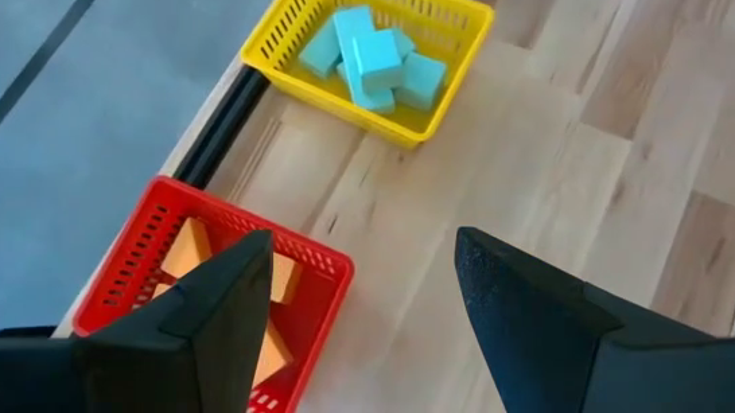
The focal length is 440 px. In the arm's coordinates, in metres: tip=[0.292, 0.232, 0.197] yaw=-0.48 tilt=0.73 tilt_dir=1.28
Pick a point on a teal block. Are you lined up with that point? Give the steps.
Teal block: pixel (417, 90)
Spot straight below the gripper: (396, 309)
Gap right in the picture ≈ 0.025 m
Gap up in the picture ≈ 0.152 m
Picture right, in the arm's axes = (cos(yaw), sin(yaw)) = (cos(-0.48), sin(-0.48)) = (0.887, -0.462)
Picture up, in the arm's axes = (-sin(yaw), cos(yaw)) = (0.462, 0.887)
Move = gap right × picture right + gap up × picture up = 0.025 × (0.887, -0.462) + 0.152 × (0.462, 0.887) = (0.092, 0.123) m
Target = tip + move = (0.292, 0.232) + (0.092, 0.123) = (0.384, 0.355) m
Distance to move = √(0.092² + 0.123²) = 0.154 m
Lined up (within 0.02 m)? 0.154 ≥ 0.02, so no
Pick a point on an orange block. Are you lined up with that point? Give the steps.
Orange block: pixel (190, 246)
Spot straight below the gripper: (396, 309)
Gap right in the picture ≈ -0.143 m
Gap up in the picture ≈ 0.044 m
Picture right, in the arm's axes = (cos(yaw), sin(yaw)) = (cos(-0.48), sin(-0.48)) = (0.887, -0.462)
Picture up, in the arm's axes = (-sin(yaw), cos(yaw)) = (0.462, 0.887)
Move = gap right × picture right + gap up × picture up = -0.143 × (0.887, -0.462) + 0.044 × (0.462, 0.887) = (-0.107, 0.105) m
Target = tip + move = (0.292, 0.232) + (-0.107, 0.105) = (0.185, 0.337) m
Distance to move = √((-0.107)² + 0.105²) = 0.150 m
Lined up (within 0.02 m)? 0.150 ≥ 0.02, so no
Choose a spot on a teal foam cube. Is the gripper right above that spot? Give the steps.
Teal foam cube: pixel (376, 51)
Spot straight below the gripper: (396, 309)
Gap right in the picture ≈ -0.002 m
Gap up in the picture ≈ 0.167 m
Picture right, in the arm's axes = (cos(yaw), sin(yaw)) = (cos(-0.48), sin(-0.48)) = (0.887, -0.462)
Picture up, in the arm's axes = (-sin(yaw), cos(yaw)) = (0.462, 0.887)
Move = gap right × picture right + gap up × picture up = -0.002 × (0.887, -0.462) + 0.167 × (0.462, 0.887) = (0.075, 0.149) m
Target = tip + move = (0.292, 0.232) + (0.075, 0.149) = (0.367, 0.381) m
Distance to move = √(0.075² + 0.149²) = 0.167 m
Lined up (within 0.02 m)? 0.167 ≥ 0.02, so no
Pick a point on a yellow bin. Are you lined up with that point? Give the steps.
Yellow bin: pixel (444, 20)
Spot straight below the gripper: (396, 309)
Gap right in the picture ≈ 0.049 m
Gap up in the picture ≈ 0.205 m
Picture right, in the arm's axes = (cos(yaw), sin(yaw)) = (cos(-0.48), sin(-0.48)) = (0.887, -0.462)
Picture up, in the arm's axes = (-sin(yaw), cos(yaw)) = (0.462, 0.887)
Move = gap right × picture right + gap up × picture up = 0.049 × (0.887, -0.462) + 0.205 × (0.462, 0.887) = (0.138, 0.159) m
Target = tip + move = (0.292, 0.232) + (0.138, 0.159) = (0.430, 0.391) m
Distance to move = √(0.138² + 0.159²) = 0.211 m
Lined up (within 0.02 m)? 0.211 ≥ 0.02, so no
